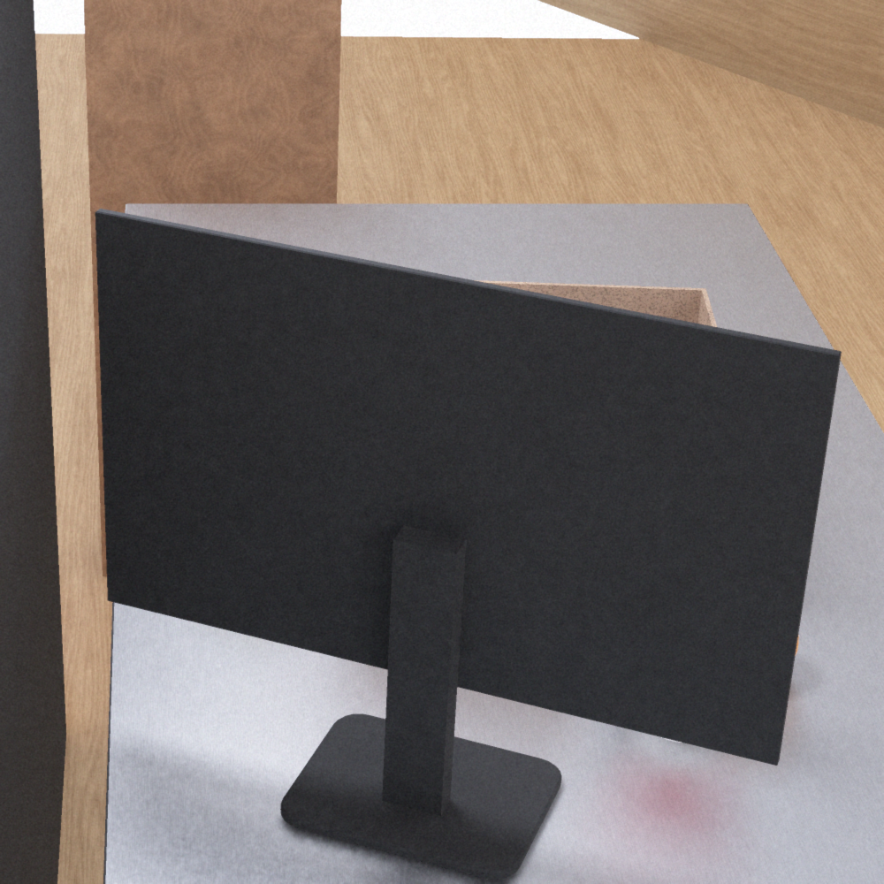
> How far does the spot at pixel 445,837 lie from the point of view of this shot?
roughly 189 cm
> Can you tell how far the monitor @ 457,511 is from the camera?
roughly 179 cm
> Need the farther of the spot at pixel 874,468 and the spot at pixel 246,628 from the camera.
the spot at pixel 874,468
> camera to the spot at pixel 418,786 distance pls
roughly 191 cm
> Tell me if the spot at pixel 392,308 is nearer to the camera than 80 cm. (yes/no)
no
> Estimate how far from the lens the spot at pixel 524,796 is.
roughly 194 cm
